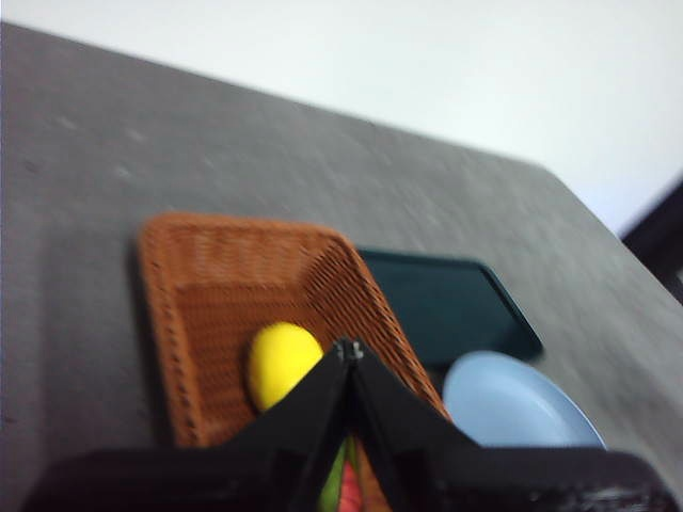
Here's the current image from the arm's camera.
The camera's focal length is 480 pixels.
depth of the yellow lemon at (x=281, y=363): 33.1 centimeters
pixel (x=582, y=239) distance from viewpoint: 95.5 centimeters
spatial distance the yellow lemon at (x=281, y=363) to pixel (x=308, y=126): 50.7 centimeters
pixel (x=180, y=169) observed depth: 53.0 centimeters
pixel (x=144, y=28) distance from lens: 64.2 centimeters
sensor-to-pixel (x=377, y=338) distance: 41.0 centimeters
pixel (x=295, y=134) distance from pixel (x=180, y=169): 22.9 centimeters
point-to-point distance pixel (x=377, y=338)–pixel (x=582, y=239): 70.3 centimeters
